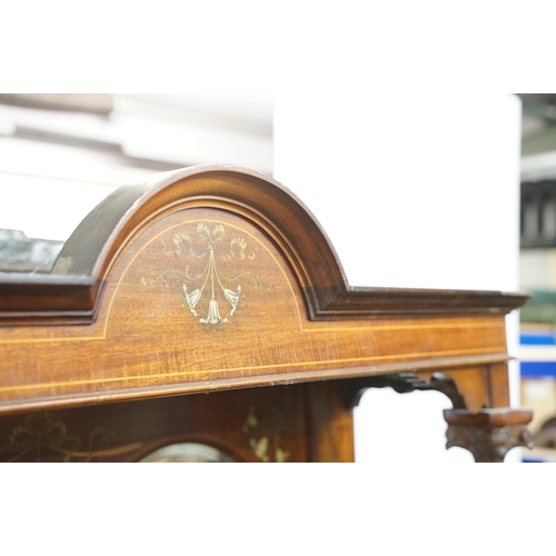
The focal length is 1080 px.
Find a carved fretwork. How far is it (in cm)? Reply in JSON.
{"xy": [405, 386], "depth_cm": 146.0}
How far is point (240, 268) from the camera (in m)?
1.172
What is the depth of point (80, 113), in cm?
158.0
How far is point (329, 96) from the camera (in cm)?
194.6
